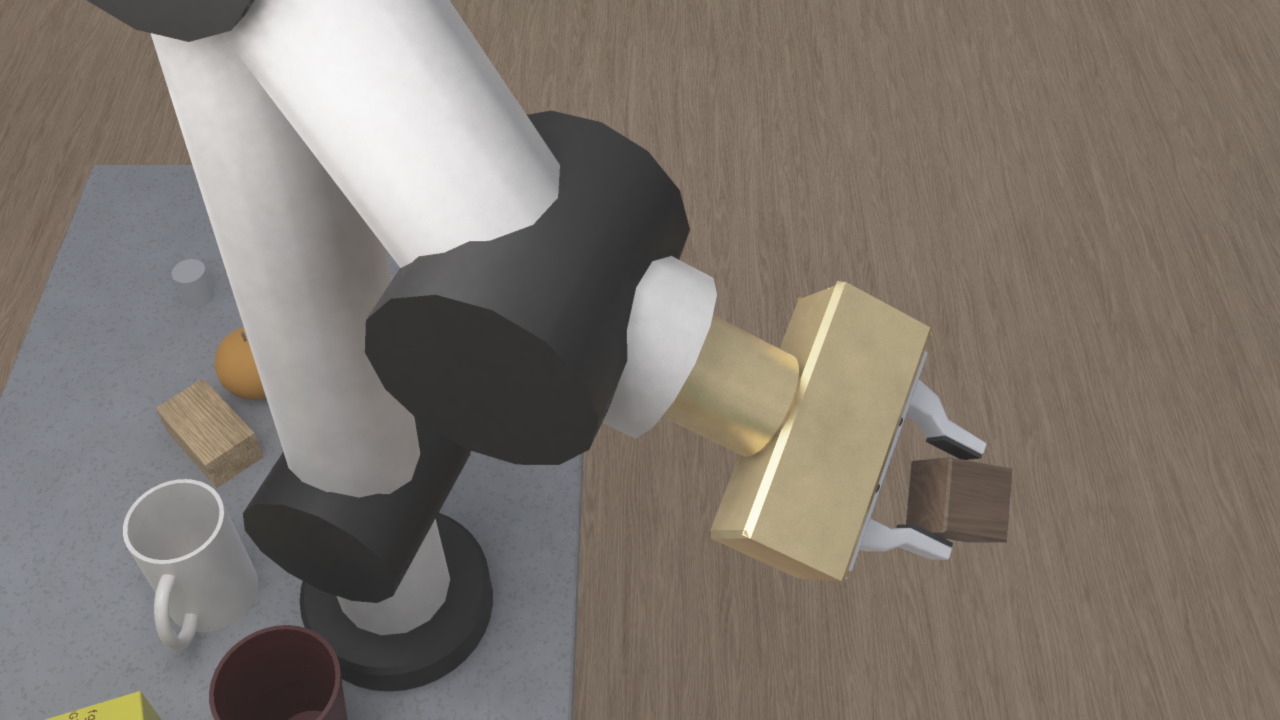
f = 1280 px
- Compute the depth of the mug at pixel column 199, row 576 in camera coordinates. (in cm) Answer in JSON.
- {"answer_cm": 90.5}
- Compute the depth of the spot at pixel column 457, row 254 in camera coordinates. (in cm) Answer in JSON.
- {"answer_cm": 51.0}
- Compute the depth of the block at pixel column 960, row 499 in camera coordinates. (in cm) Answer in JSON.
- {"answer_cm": 60.6}
